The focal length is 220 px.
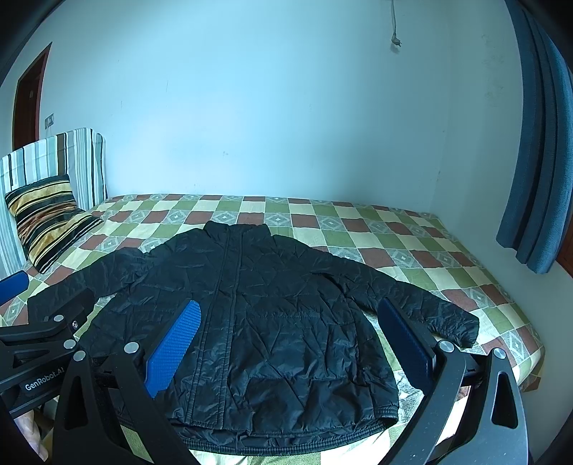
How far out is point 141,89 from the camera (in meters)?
0.71

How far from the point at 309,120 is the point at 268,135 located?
7.65 inches

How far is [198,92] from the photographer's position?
2.516 feet

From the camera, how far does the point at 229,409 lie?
220 mm

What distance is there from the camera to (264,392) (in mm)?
249

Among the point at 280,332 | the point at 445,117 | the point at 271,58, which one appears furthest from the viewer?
the point at 445,117

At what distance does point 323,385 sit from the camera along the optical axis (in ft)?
0.87

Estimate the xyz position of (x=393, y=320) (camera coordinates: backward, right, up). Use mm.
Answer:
(-91, 49, -39)

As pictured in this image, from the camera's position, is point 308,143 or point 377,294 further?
point 308,143

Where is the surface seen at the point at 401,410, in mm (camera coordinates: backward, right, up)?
(-227, 171, -264)

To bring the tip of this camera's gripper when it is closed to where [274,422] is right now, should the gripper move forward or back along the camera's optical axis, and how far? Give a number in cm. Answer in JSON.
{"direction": "forward", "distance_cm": 7.9}

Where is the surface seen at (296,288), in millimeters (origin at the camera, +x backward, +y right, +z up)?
(-472, 14, -108)

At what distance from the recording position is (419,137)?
87.2 centimetres

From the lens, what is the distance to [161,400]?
19.9 centimetres

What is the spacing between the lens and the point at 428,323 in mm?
373

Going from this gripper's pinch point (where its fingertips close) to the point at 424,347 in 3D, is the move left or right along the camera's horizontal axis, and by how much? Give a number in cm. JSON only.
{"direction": "right", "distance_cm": 5.1}

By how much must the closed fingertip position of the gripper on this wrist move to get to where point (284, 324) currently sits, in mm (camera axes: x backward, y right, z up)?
(-224, -11, -108)

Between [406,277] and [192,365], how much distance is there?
21.82 inches

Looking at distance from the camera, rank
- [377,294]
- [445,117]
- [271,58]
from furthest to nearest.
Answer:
[445,117] → [271,58] → [377,294]

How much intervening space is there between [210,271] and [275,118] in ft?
2.32

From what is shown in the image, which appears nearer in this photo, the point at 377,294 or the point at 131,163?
the point at 377,294

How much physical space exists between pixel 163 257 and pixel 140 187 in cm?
72.6

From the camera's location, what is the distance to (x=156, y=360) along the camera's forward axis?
0.200 feet

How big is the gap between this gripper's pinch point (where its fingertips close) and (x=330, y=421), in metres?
0.22

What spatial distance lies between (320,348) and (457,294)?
0.46 meters

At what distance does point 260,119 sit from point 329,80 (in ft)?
1.17
